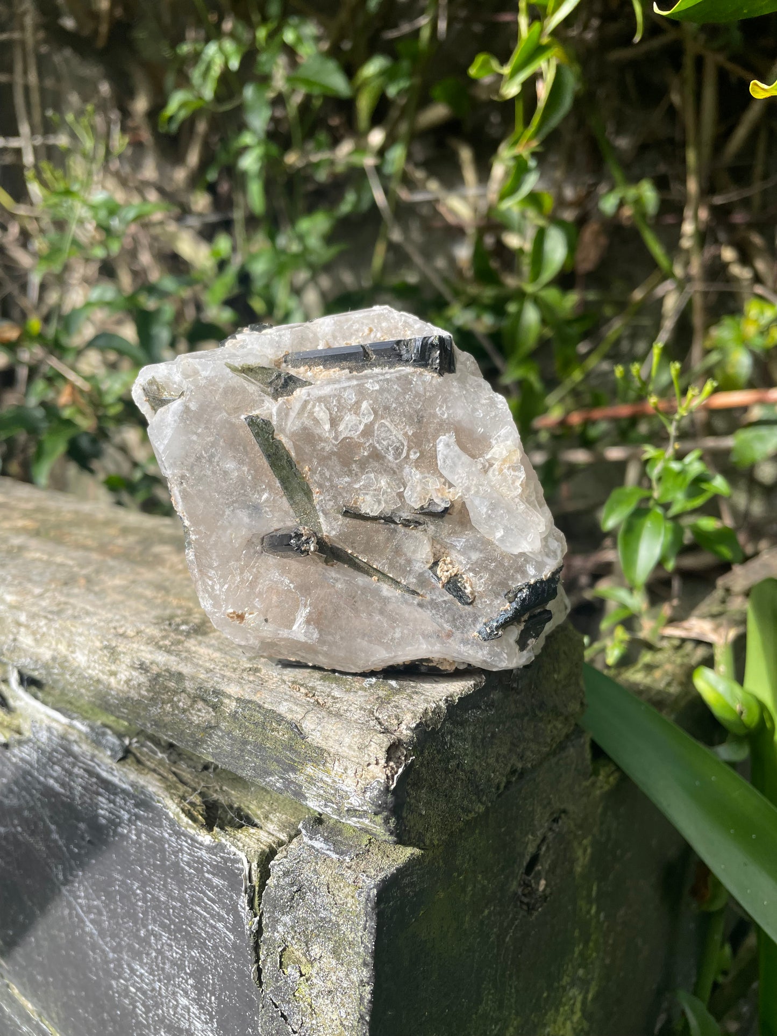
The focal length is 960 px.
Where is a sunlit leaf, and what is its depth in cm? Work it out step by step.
Location: (554, 102)
Opposite edges: (536, 141), (571, 70)
Size in pixels = √((571 - 536)² + (141 - 70)²) = 79 px
True size ≈ 2.7 cm
Distance from the camera = focal length · true size / size in pixels = 960 · 2.7 / 79 = 32.8 cm
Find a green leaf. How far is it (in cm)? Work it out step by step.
Location: (640, 544)
Opposite edges: (632, 585), (648, 508)
Size in pixels = √((648 - 632)² + (585 - 508)²) = 79 px
True size ≈ 2.5 cm
Distance from the camera = focal length · true size / size in pixels = 960 · 2.5 / 79 = 30.4 cm
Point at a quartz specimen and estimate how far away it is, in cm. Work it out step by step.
Location: (354, 496)
Opposite edges: (152, 366), (553, 624)
Size in pixels = √((553 - 152)² + (624 - 366)²) = 477 px
True size ≈ 11.0 cm
Distance from the camera = focal length · true size / size in pixels = 960 · 11.0 / 477 = 22.1 cm
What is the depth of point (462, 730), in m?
0.22
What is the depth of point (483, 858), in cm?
22.5
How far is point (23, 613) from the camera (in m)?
0.27
